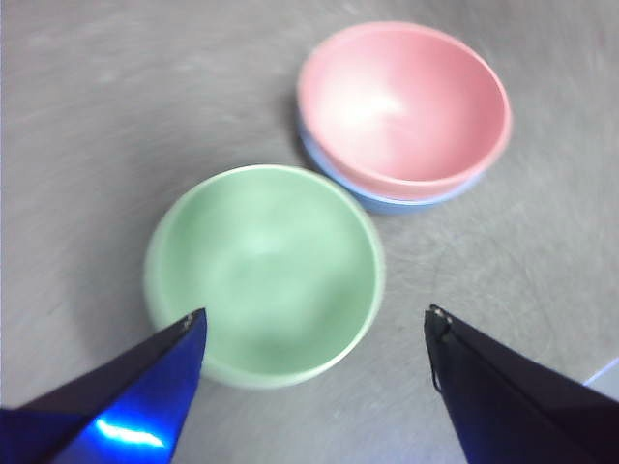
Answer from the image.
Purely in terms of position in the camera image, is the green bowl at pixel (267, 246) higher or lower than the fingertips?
higher

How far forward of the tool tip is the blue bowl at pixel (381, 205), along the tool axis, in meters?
0.216m

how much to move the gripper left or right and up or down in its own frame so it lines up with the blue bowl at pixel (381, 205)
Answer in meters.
0.048m to the right, 0.027m down

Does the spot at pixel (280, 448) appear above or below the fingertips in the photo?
below

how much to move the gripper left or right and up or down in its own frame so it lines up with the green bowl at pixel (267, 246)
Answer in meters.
0.042m to the left, 0.067m down

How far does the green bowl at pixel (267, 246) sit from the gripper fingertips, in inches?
9.6in

